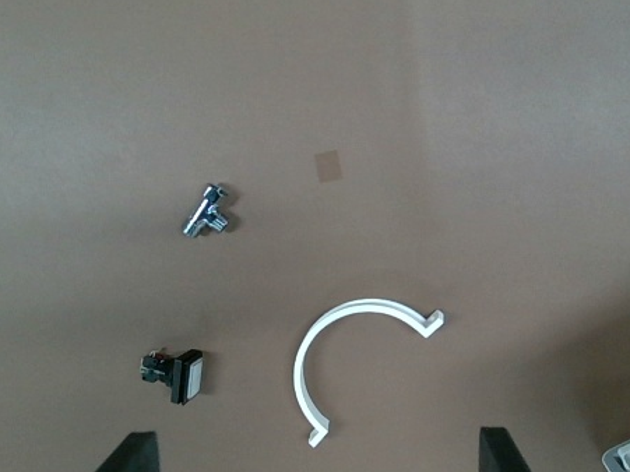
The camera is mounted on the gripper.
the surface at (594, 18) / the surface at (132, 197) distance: 49.9 cm.
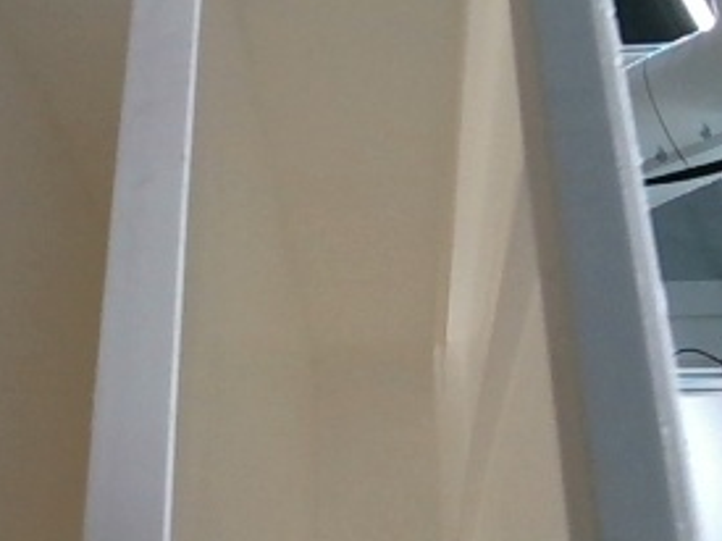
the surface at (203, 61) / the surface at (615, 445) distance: 15.3 cm.
